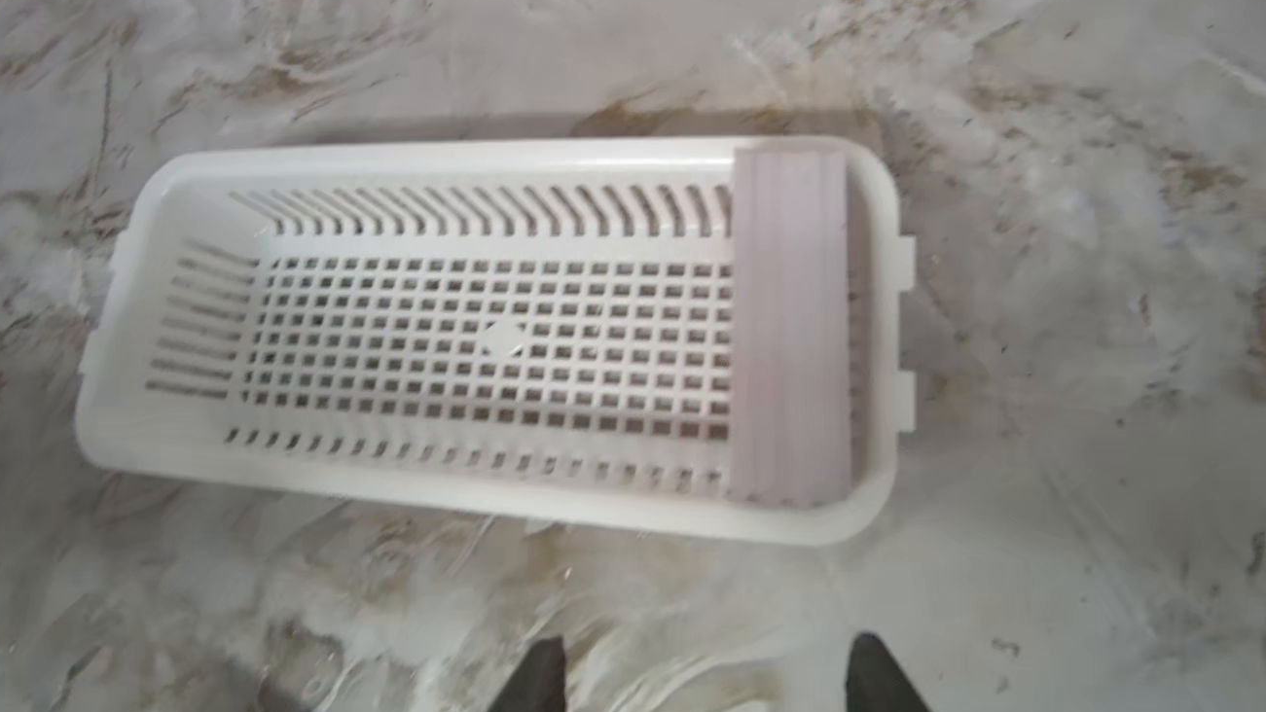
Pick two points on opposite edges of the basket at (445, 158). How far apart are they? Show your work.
True span: about 10.8 cm
Edges: (486, 513), (521, 140)
Apparent span = sqrt((521 - 486)^2 + (513 - 140)^2) = 375 px
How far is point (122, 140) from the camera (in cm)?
31.0
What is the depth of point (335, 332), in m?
0.255
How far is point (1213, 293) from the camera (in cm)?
19.7
